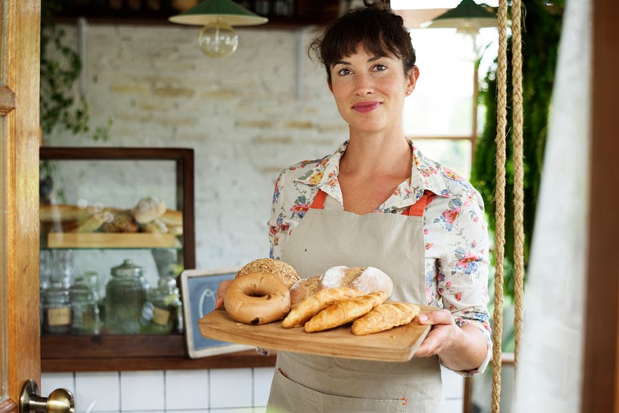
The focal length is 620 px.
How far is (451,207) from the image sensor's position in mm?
1406

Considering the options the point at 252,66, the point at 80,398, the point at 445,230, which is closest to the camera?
the point at 445,230

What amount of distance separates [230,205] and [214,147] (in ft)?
1.23

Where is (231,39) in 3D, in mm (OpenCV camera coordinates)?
(-350, -743, 2771)

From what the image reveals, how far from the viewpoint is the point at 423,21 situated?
13.6 feet

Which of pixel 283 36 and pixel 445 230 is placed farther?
pixel 283 36

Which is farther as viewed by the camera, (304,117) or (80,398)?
(304,117)

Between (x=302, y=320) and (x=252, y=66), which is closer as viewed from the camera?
(x=302, y=320)

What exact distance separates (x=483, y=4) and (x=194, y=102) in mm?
1794

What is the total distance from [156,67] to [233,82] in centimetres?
48

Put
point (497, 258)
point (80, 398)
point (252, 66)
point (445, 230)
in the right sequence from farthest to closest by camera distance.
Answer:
point (252, 66) → point (80, 398) → point (445, 230) → point (497, 258)

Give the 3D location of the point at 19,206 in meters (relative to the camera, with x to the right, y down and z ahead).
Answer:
(-0.49, 0.00, 1.06)

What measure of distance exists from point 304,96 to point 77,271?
6.71 ft

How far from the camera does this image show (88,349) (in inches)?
87.5

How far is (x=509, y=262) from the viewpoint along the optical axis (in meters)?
3.36

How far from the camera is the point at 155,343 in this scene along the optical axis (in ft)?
7.38

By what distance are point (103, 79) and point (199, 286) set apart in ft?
6.94

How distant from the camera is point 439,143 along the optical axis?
4.40 meters

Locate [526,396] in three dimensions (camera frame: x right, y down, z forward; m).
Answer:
(0.25, 0.22, 0.71)

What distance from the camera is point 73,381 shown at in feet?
7.29

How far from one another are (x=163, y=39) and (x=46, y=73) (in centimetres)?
72

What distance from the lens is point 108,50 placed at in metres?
3.82

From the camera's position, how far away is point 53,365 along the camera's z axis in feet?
7.16
